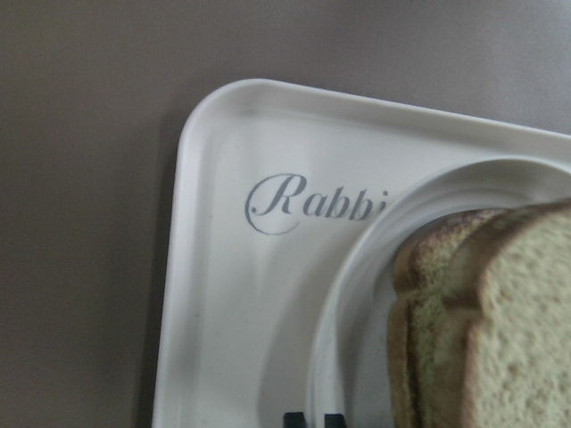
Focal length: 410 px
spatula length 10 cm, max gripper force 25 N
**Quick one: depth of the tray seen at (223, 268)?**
172mm

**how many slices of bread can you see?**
two

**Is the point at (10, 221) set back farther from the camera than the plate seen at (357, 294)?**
nope

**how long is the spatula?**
10 cm

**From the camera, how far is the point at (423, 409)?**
141mm

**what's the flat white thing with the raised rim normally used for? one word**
serving

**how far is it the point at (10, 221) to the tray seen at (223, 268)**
81mm

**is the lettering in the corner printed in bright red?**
no, it's grey

